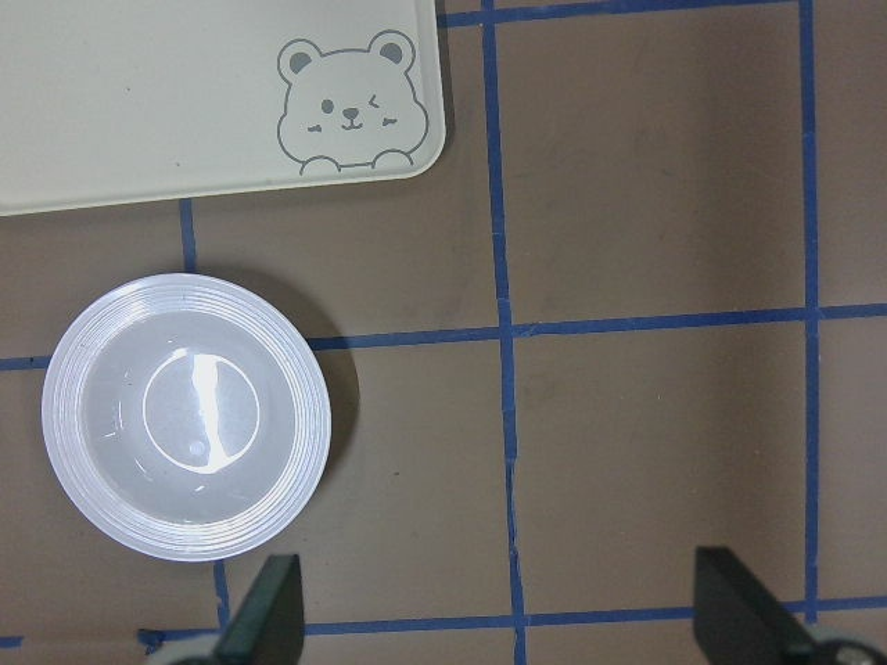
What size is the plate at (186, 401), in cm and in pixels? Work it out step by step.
Actual size ≈ 22.0 cm
Opposite edges: (43, 417), (330, 417)
Apparent size = 330 − 43 = 287 px
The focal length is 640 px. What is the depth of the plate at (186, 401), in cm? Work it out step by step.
Distance = focal length × actual size ÷ apparent size = 640 × 22.0 ÷ 287 = 49.1 cm
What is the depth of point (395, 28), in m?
0.481
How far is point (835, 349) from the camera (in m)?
0.502
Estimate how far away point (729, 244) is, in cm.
49.5
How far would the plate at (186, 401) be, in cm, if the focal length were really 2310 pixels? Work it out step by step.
Distance = focal length × actual size ÷ apparent size = 2310 × 22.0 ÷ 287 = 177.1 cm
